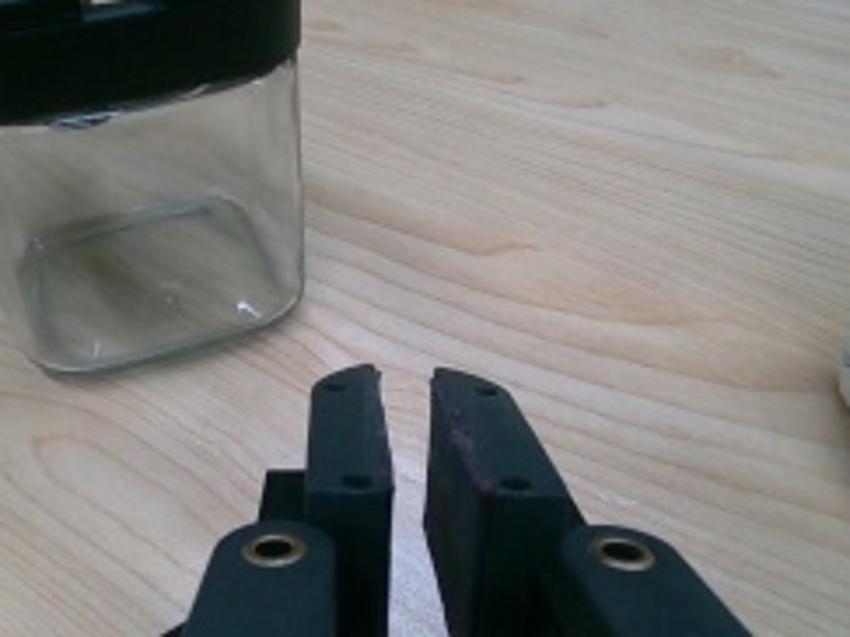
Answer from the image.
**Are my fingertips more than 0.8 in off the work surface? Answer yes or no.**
Yes.

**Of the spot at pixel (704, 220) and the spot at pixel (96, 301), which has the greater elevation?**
The spot at pixel (96, 301).

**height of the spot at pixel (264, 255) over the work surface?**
Around 1.0 in.

